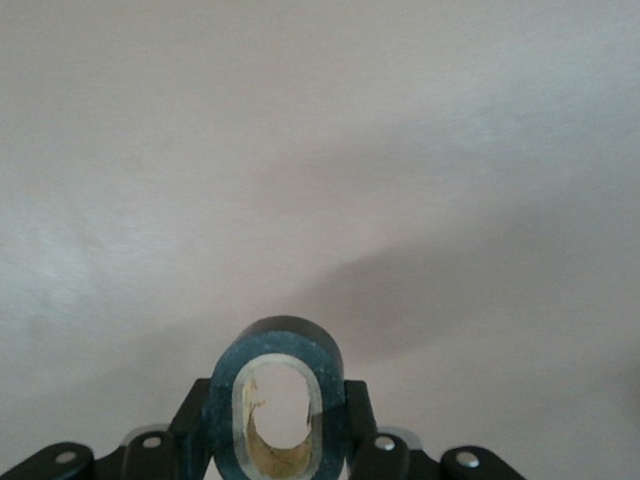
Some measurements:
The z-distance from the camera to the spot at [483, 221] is 25 cm.
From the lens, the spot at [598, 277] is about 26 cm away.
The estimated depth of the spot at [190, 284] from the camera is 24 cm.
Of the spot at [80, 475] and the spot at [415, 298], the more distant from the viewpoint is the spot at [415, 298].
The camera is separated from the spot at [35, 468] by 10 cm.
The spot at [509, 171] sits 25 cm from the camera.
